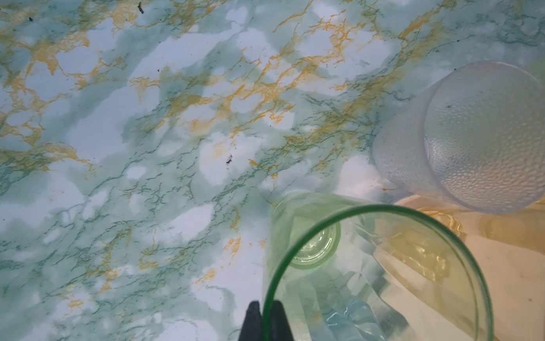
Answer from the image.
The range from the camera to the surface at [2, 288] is 23 centimetres.
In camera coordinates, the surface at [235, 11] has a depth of 24 centimetres.
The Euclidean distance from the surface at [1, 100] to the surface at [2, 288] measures 16 centimetres.
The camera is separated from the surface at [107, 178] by 23 centimetres.
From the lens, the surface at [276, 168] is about 24 centimetres away.
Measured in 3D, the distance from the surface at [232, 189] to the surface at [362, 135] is 13 centimetres.
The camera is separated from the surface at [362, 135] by 25 centimetres.
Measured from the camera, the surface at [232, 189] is 24 centimetres away.
